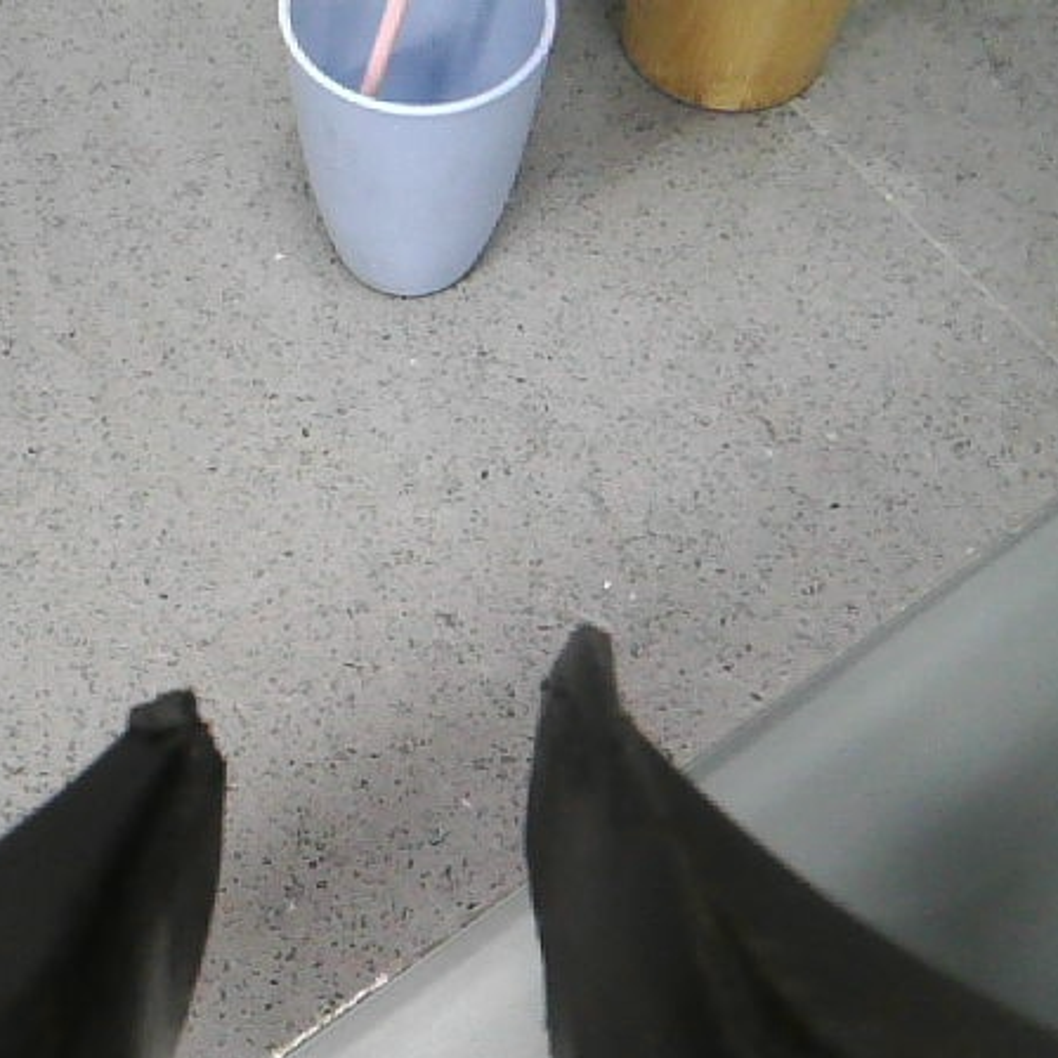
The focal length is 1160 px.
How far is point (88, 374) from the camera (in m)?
0.400
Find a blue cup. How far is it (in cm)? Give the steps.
Pixel: (412, 166)
Edges: (303, 147), (523, 147)
Size in the image = 523 − 303 = 220 px
True size ≈ 6.6 cm
Distance = focal length × true size / size in the image = 1160 × 6.6 / 220 = 34.8 cm
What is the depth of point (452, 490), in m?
0.383
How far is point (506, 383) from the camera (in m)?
0.400
